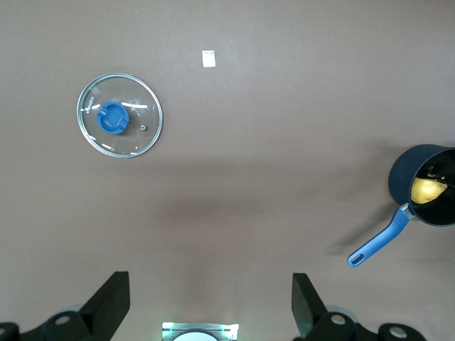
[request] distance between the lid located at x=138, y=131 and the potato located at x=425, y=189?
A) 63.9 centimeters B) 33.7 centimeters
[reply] A)
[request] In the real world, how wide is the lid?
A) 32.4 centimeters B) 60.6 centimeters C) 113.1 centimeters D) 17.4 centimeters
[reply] D)
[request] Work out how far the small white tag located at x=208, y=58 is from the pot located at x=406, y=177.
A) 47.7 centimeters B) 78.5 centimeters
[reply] A)
